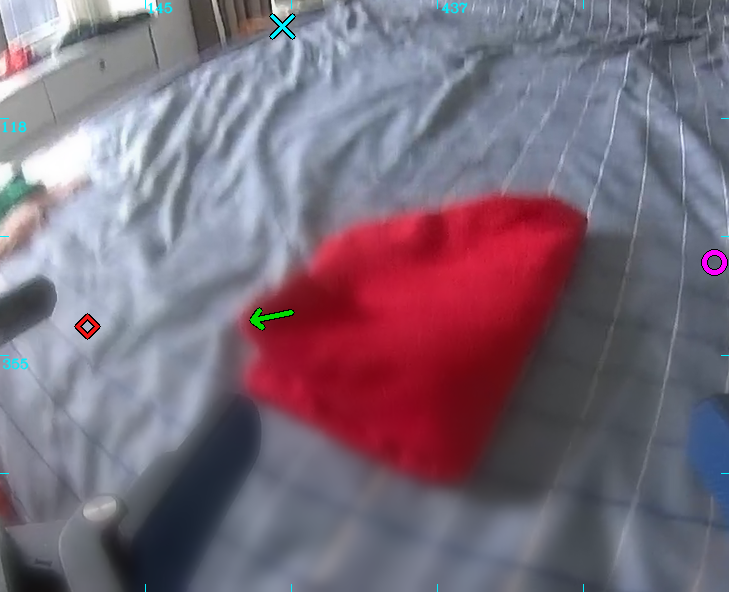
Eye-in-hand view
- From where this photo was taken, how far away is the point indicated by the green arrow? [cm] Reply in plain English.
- I'd say 35.0 centimeters.
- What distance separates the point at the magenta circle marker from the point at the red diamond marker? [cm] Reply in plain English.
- Best guess: 61.4 centimeters.
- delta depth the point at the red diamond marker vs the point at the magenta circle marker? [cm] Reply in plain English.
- About 8.7 centimeters.
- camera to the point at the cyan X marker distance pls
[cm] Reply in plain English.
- Looks like 141.6 centimeters.
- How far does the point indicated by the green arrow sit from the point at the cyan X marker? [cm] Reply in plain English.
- About 137.5 centimeters.
